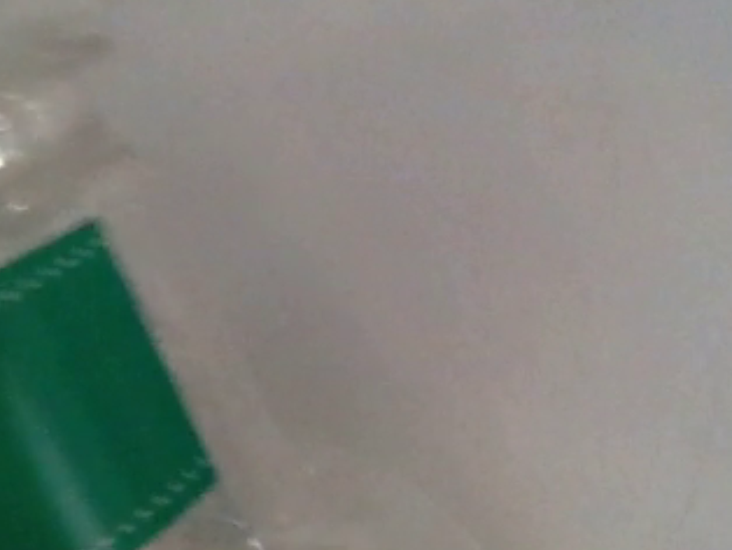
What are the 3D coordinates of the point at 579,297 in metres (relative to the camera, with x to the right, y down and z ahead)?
(0.029, 0.003, 0.131)

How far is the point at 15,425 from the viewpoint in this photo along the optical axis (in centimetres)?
7.2

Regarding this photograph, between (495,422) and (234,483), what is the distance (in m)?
0.038

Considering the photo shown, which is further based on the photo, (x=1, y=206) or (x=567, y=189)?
(x=567, y=189)

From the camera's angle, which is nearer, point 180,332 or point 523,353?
point 180,332

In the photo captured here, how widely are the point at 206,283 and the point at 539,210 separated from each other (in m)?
0.048

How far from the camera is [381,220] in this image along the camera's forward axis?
0.114m

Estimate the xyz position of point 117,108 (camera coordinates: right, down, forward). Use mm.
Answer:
(-26, -18, 96)

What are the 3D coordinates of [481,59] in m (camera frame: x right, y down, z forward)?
(0.014, -0.027, 0.119)

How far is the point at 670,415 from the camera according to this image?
0.143 metres

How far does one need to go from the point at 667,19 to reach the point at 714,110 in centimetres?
1.6

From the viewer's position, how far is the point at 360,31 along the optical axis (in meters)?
0.110

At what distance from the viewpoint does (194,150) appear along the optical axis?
101mm

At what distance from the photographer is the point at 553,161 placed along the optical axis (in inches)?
4.99

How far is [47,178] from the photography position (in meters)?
0.092

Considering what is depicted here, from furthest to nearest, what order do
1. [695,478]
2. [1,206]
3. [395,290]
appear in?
[695,478]
[395,290]
[1,206]

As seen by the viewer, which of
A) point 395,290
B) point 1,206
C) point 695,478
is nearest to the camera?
point 1,206

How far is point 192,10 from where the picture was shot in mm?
99

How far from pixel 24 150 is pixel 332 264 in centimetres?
3.9

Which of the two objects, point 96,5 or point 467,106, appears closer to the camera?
point 96,5

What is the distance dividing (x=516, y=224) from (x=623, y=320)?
0.079ft

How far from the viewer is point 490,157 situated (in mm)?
121

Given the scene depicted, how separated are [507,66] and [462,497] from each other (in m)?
0.057
